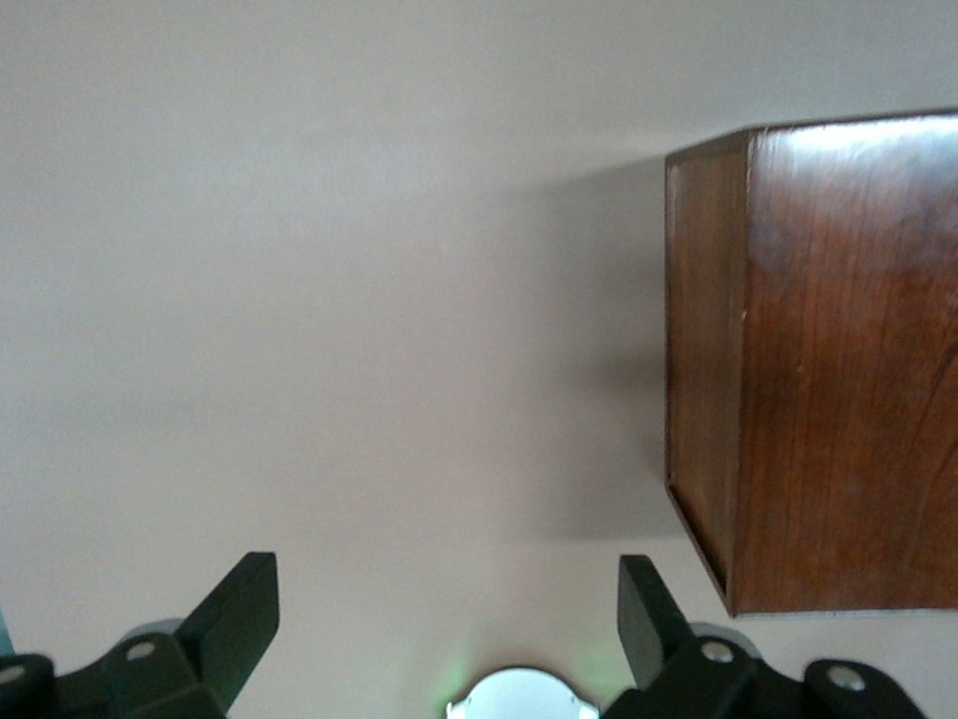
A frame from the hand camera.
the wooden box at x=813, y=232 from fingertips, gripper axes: 0.213m to the right, 0.127m up, 0.202m forward
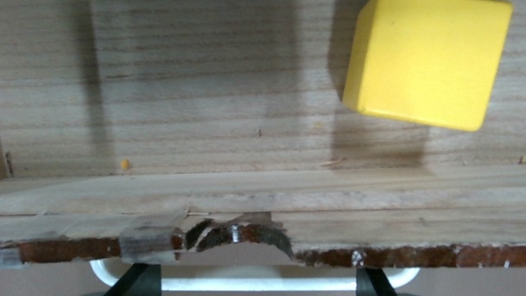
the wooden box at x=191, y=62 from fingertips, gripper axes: 0.038m to the left, 0.105m up, 0.029m forward
